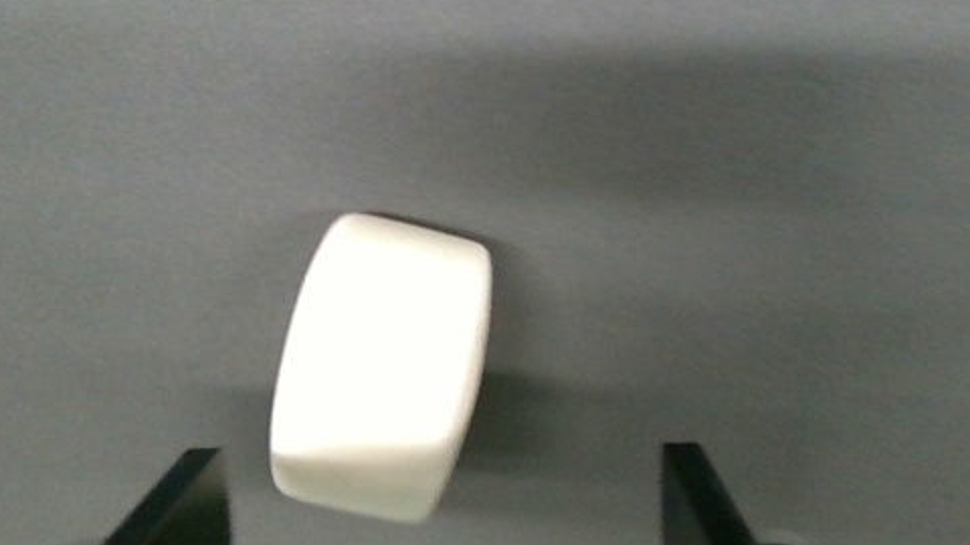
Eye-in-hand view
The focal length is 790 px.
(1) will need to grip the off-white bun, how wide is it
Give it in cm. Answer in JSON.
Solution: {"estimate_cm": 3.8}
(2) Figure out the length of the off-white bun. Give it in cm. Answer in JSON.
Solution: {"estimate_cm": 5.9}
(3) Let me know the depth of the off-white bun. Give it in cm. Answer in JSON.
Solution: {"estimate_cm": 14.8}
